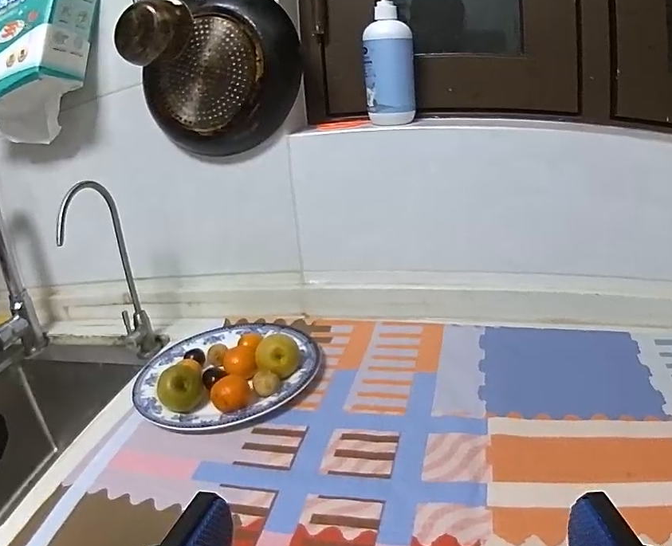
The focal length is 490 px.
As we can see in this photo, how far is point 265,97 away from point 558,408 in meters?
0.47

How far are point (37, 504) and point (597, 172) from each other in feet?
2.30

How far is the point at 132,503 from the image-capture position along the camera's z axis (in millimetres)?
361

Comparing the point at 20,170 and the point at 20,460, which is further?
the point at 20,170

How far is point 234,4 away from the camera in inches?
20.57

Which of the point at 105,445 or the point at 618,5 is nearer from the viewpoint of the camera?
the point at 105,445

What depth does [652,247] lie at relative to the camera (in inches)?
20.88

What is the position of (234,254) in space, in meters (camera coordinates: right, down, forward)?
(-0.143, -0.028, 0.687)

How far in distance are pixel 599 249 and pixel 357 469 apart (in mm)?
407

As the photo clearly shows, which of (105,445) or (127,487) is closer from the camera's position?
(127,487)

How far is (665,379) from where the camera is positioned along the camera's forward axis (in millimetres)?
436

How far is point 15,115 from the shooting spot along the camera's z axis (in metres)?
0.62

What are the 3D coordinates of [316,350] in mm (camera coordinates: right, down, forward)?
(-23, 86, 548)

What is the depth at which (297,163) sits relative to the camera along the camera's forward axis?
24.29 inches

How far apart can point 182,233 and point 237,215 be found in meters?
0.10

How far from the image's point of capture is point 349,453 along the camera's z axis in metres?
0.40

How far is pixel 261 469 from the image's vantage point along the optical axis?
1.280ft

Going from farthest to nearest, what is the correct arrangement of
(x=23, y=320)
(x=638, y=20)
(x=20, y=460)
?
(x=23, y=320) > (x=638, y=20) > (x=20, y=460)

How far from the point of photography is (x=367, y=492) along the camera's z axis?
0.35 metres

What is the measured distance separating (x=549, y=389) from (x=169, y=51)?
584mm

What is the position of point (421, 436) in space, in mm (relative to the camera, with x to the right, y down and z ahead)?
(74, 142, 408)

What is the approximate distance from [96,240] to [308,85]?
0.41m

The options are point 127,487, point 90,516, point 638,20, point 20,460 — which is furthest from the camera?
point 638,20
